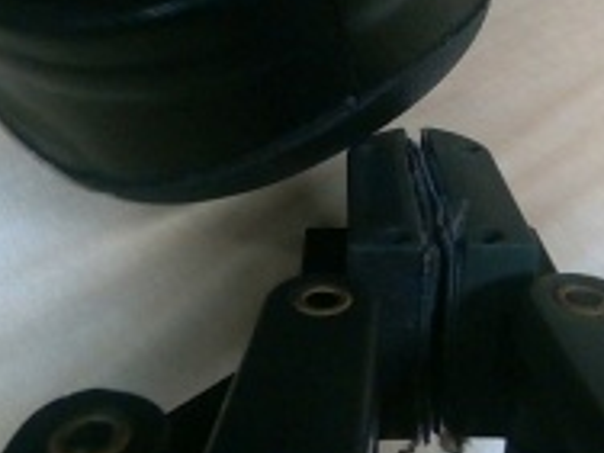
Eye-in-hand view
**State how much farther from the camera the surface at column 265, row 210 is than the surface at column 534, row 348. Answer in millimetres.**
57

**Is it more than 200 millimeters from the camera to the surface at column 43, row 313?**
No.

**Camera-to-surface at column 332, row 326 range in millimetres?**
70

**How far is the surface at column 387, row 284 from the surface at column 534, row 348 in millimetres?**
17

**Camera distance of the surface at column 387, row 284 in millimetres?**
79

